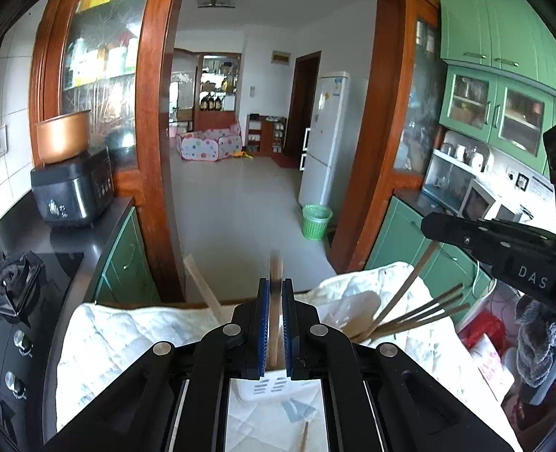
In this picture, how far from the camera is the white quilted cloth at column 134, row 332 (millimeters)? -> 303 millimeters.
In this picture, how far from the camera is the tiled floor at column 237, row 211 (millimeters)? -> 2307 millimeters.
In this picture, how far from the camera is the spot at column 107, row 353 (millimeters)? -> 249 millimeters.
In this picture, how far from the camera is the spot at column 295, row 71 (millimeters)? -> 3492 millimeters.
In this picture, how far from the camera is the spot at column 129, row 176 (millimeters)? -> 756 millimeters.
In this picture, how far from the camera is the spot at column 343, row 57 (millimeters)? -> 2171 millimeters.
